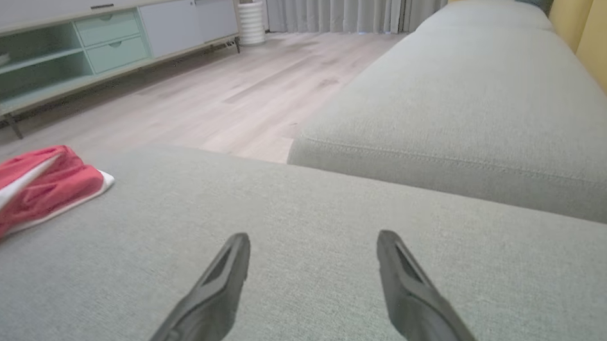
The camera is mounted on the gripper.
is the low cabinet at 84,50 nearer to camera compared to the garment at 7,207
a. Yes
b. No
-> b. No
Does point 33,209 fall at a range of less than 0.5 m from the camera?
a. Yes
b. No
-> a. Yes
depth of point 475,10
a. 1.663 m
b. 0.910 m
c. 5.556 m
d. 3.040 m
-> a. 1.663 m
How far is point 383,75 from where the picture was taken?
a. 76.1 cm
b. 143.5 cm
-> a. 76.1 cm
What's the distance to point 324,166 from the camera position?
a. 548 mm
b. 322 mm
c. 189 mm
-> a. 548 mm
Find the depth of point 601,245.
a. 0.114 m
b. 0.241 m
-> b. 0.241 m
